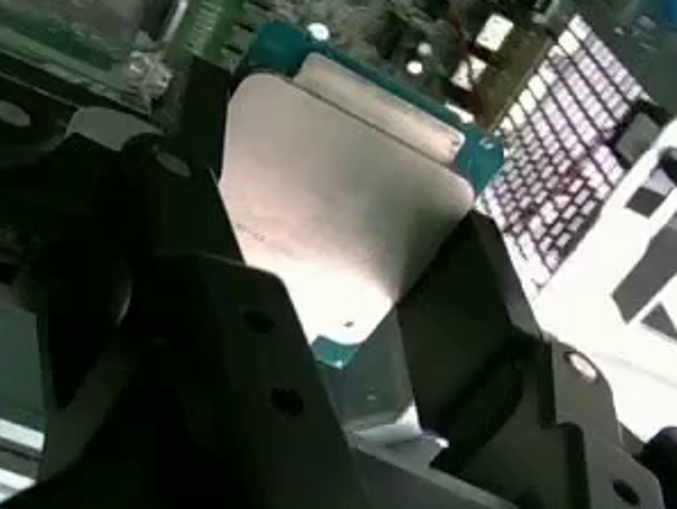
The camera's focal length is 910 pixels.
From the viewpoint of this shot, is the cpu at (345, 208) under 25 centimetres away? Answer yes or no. Yes
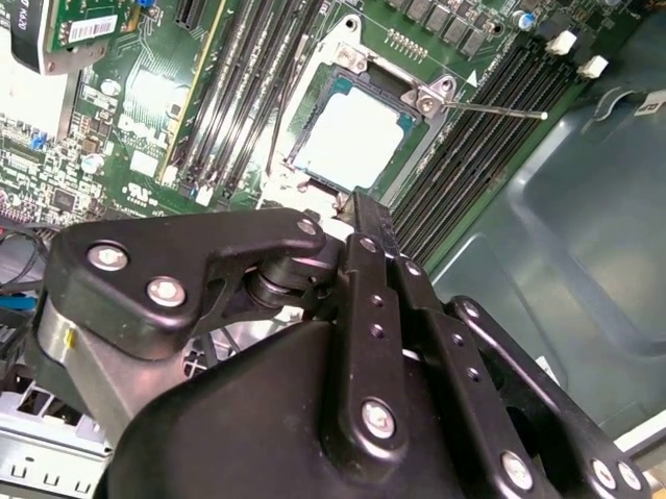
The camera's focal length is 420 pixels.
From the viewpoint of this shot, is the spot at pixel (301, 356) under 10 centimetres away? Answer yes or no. Yes
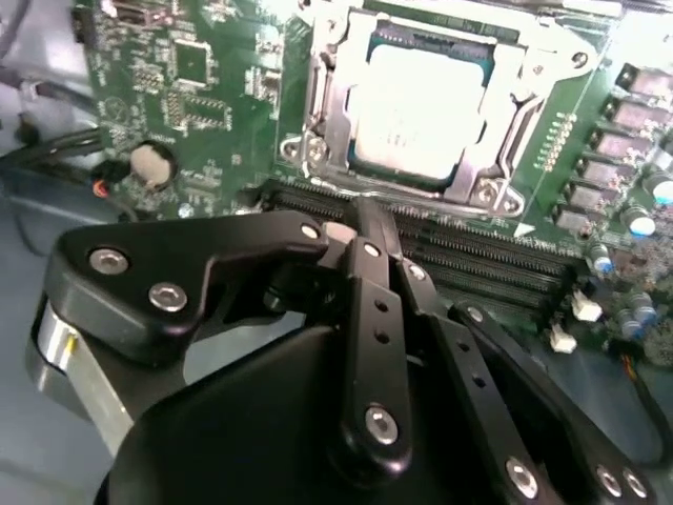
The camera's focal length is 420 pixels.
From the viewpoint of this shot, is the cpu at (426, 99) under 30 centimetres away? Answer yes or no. Yes
